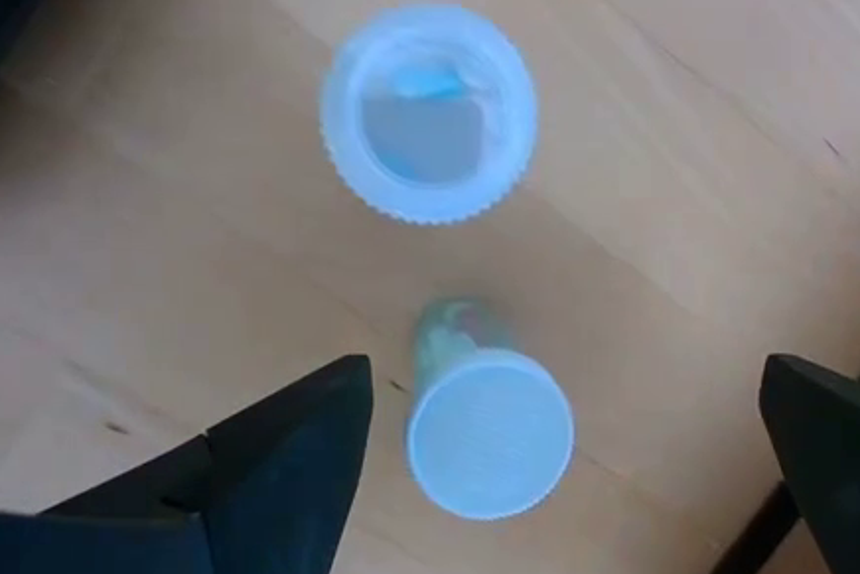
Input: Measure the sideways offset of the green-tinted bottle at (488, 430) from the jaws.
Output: 12 mm to the left
